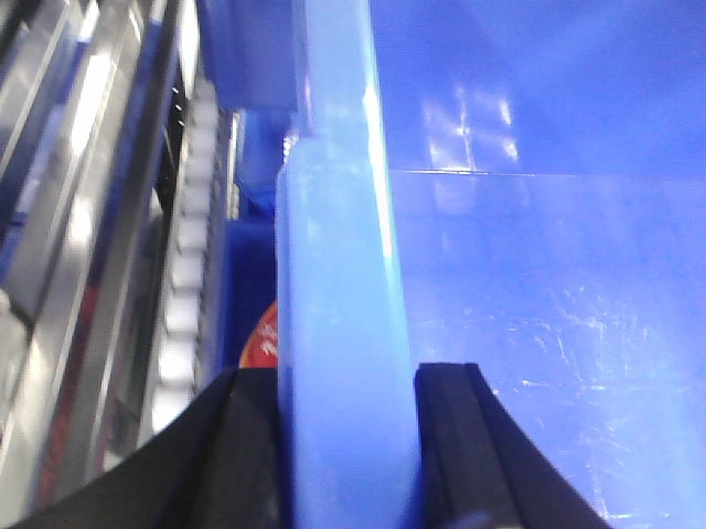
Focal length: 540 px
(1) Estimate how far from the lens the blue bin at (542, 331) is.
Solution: Around 11.4in
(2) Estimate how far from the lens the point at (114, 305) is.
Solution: Around 15.6in
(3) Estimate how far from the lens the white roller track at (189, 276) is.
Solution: Around 17.4in
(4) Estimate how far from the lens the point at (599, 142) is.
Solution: Around 12.4in
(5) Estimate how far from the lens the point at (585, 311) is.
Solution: Around 11.8in
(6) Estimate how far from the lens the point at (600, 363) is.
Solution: Around 11.3in
